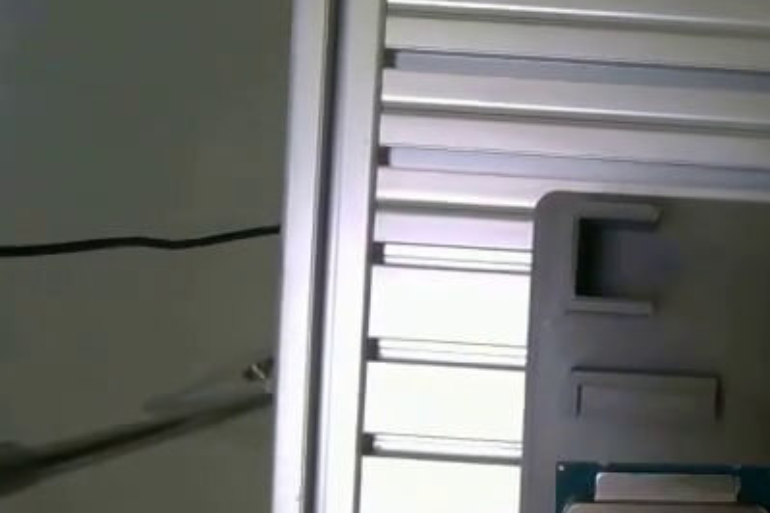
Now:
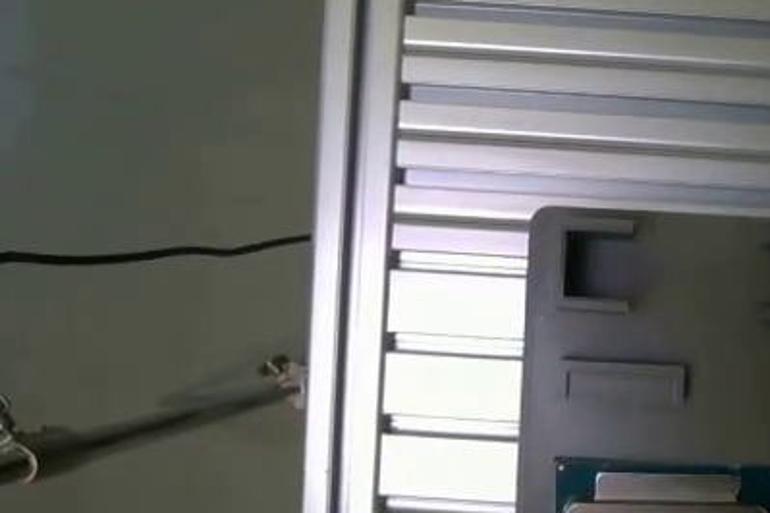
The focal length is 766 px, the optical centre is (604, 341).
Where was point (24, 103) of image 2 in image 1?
[3, 95]
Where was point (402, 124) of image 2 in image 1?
[386, 96]
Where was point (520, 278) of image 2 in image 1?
[523, 275]
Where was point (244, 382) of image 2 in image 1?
[233, 386]
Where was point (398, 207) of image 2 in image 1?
[381, 193]
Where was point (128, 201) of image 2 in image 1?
[112, 198]
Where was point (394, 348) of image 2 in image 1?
[377, 356]
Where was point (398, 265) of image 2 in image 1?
[382, 260]
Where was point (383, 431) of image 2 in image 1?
[364, 451]
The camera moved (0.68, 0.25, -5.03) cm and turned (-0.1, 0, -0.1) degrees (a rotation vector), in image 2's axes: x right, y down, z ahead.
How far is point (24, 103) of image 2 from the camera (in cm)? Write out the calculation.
Match in image 1: (3, 95)
Lens distortion: too large to triangulate
Depth by eye ≈ 120.1 cm
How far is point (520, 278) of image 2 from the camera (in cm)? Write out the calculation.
Match in image 1: (523, 275)
Lens distortion: small
Corrected for the turn = (523, 275) rotated by (0.1, 0, 0.1) degrees = (523, 274)
Disparity in y = 274 − 278 = -4 px, too small to triangulate
Depth by eye ≈ 36.4 cm
